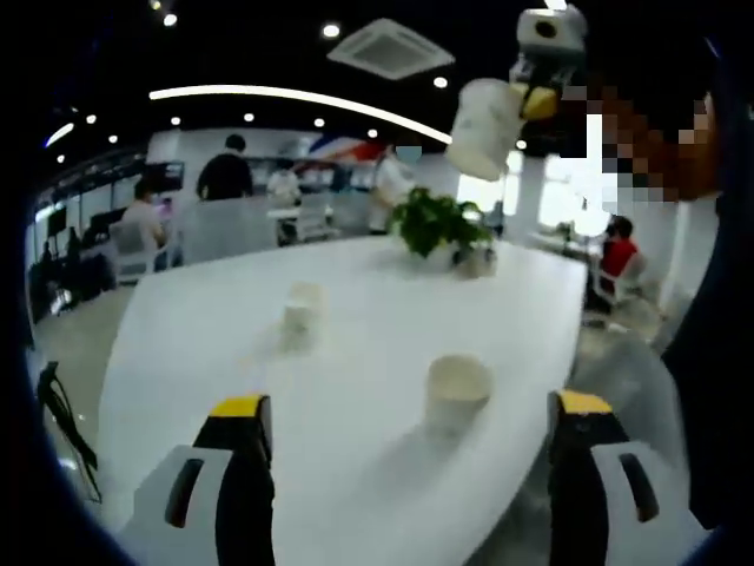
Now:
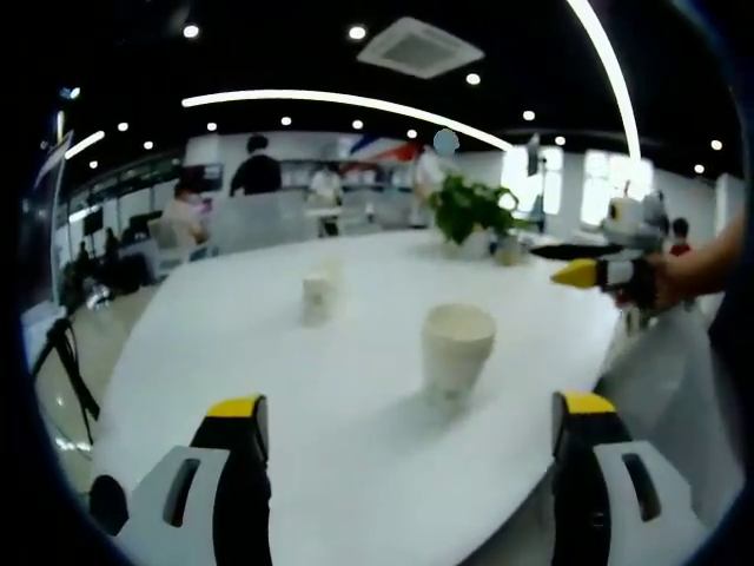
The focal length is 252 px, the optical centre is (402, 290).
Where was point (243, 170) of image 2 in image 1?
[208, 170]
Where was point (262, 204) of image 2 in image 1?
[228, 208]
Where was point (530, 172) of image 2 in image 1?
[492, 178]
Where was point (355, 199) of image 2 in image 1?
[313, 200]
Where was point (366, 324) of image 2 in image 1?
[348, 349]
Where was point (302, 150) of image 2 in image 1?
[262, 147]
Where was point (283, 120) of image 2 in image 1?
[246, 117]
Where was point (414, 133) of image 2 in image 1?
[374, 133]
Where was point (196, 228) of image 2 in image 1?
[158, 230]
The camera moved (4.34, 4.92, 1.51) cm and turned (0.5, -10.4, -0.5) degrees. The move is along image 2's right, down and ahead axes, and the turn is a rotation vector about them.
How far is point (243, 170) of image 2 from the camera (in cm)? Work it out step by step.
Match in image 1: (208, 170)
Lens distortion: too large to triangulate
Depth by eye ≈ 186.0 cm
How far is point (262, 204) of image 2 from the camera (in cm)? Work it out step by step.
Match in image 1: (228, 208)
Lens distortion: too large to triangulate
Depth by eye ≈ 97.6 cm
